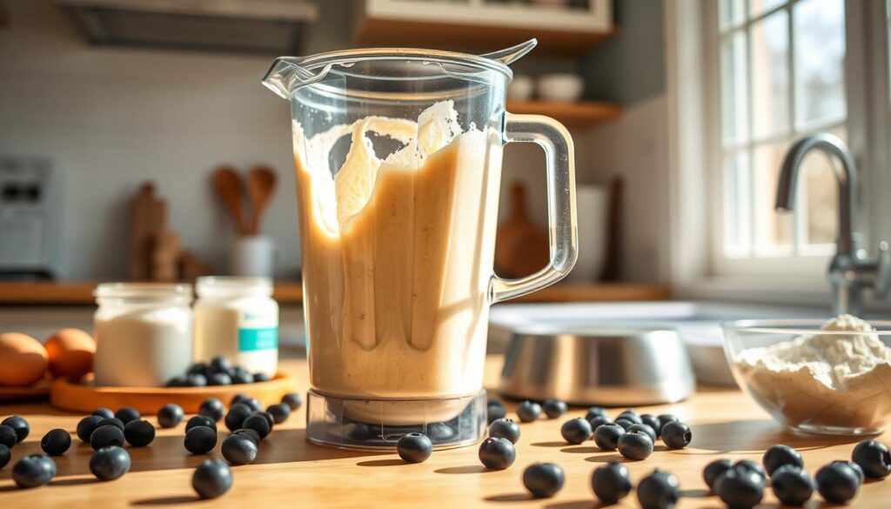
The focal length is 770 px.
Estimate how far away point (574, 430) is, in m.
0.618
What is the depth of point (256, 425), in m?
0.628
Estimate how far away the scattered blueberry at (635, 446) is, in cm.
55.3
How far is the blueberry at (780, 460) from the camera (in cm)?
49.5
